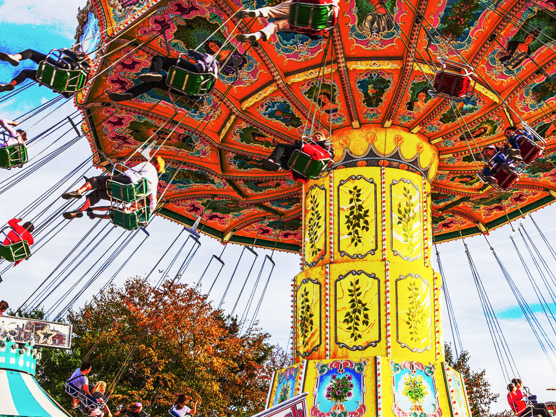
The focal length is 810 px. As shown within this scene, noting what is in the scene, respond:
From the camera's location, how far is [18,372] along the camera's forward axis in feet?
38.7

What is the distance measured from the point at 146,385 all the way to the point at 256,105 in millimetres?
14195

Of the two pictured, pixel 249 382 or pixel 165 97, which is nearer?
pixel 165 97

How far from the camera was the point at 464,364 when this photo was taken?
118ft

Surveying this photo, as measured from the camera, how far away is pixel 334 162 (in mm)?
15525

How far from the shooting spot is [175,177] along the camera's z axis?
18.2 m

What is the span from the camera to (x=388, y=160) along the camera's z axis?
50.3 feet

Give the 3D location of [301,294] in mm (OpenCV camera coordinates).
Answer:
(426, 1562, 14809)

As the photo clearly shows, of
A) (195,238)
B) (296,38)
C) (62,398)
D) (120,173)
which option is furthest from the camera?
(62,398)

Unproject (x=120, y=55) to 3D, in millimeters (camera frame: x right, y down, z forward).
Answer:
(-2692, -2627, 14121)

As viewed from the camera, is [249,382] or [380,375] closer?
[380,375]

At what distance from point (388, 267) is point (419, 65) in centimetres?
364

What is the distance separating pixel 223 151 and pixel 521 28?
6.65 metres

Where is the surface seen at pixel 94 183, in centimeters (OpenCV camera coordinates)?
(-280, -39, 1268)

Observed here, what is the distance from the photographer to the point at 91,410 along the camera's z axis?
47.9 feet

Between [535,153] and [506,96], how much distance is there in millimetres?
2365

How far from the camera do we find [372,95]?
49.7 ft

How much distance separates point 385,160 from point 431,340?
136 inches

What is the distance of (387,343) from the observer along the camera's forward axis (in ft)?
45.0

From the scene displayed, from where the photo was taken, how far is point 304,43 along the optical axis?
14261 millimetres

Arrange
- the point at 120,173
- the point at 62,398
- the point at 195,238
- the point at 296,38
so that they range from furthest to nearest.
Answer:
the point at 62,398, the point at 195,238, the point at 296,38, the point at 120,173

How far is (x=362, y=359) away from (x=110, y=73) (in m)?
6.72

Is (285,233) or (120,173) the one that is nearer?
(120,173)
